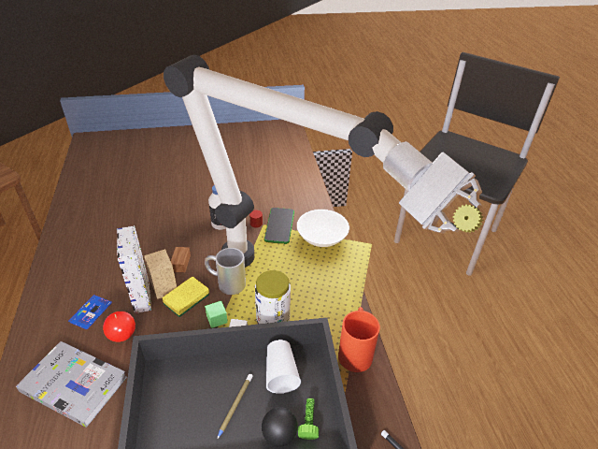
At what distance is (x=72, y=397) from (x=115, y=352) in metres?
0.13

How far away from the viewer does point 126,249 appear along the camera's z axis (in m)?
1.01

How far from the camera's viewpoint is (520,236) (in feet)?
8.27

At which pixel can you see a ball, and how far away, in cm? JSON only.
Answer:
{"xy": [279, 427], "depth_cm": 85.7}

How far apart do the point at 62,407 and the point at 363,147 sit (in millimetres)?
757

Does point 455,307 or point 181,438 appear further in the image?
point 455,307

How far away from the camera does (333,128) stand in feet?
3.04

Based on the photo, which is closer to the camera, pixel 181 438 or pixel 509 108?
pixel 181 438

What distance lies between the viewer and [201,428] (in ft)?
3.00

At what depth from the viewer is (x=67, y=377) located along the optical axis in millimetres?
968

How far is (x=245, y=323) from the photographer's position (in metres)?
1.06

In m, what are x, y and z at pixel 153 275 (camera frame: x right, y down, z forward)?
(-0.330, 0.116, 1.099)

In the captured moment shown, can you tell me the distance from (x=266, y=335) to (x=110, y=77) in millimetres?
3074

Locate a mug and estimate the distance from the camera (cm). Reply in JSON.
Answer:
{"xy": [356, 349], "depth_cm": 96.5}

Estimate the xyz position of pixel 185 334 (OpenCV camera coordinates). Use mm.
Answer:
(-232, 224, 987)

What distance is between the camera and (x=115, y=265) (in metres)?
1.23

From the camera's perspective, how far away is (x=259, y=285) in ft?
3.35

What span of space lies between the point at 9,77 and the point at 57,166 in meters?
0.62

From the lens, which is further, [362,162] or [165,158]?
[362,162]
